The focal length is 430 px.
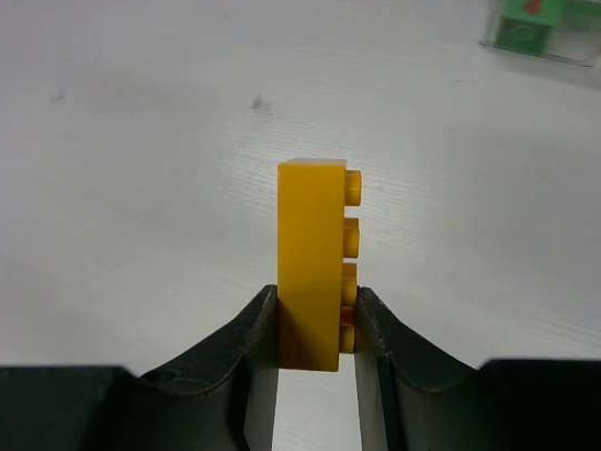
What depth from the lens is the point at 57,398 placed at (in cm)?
3.3

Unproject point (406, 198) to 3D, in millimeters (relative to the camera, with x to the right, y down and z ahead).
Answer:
(70, -18, 282)

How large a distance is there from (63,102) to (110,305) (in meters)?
0.19

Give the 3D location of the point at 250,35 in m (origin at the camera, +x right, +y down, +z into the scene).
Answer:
(-0.039, -0.148, 0.341)

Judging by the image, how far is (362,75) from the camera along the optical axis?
30.8 cm

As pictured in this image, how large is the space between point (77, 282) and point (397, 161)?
26.2 centimetres

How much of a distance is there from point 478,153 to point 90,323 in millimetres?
306

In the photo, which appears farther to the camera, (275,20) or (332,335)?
(275,20)

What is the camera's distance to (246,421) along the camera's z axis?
2.96 inches

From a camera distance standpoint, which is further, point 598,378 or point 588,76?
point 588,76

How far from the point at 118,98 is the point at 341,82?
19.0cm

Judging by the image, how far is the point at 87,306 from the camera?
1.103ft

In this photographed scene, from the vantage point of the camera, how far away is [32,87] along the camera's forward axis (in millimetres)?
399

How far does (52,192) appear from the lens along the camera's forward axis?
14.50 inches

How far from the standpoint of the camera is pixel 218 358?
85mm

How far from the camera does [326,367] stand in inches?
5.16

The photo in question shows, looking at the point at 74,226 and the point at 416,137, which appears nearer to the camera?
the point at 416,137
